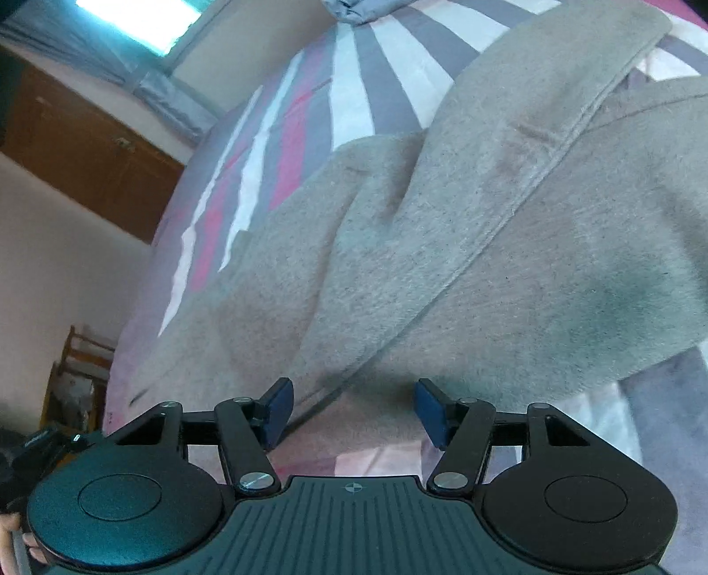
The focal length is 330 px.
> I'd like the distance from the camera to the brown wooden door at pixel x=89, y=155. Use a full sentence.
Relative to the camera, the brown wooden door at pixel x=89, y=155 sits at a depth of 1.55 meters.
> I'd like the distance from the camera to the surface at x=112, y=107. Use a full sentence.
Relative to the camera, the surface at x=112, y=107 sits at a depth of 1.34 meters.
> I'd like the distance from the camera to the chair at pixel x=79, y=367. Use a full sentence.
Relative to the camera, the chair at pixel x=79, y=367 sits at a depth of 1.51 meters.
> I'd like the distance from the camera to the surface at x=106, y=82. Use a full sentence.
Relative to the camera, the surface at x=106, y=82 sits at a depth of 1.20 meters.
> I'd like the distance from the camera to the surface at x=175, y=145. Use a full sentence.
Relative to the camera, the surface at x=175, y=145 sits at a depth of 1.68 meters.
> I'd like the distance from the camera to the surface at x=259, y=29. Use a full sentence.
Relative to the camera, the surface at x=259, y=29 sits at a depth of 1.15 meters.
> Please tell me the depth of the surface at x=446, y=38 as seen from the camera. Use a full sentence.
The camera is separated from the surface at x=446, y=38 by 0.37 meters.
> farther from camera: the surface at x=314, y=136 or the surface at x=125, y=174? Use a full sentence.
Depth comparison of the surface at x=314, y=136 and the surface at x=125, y=174: the farther is the surface at x=125, y=174.
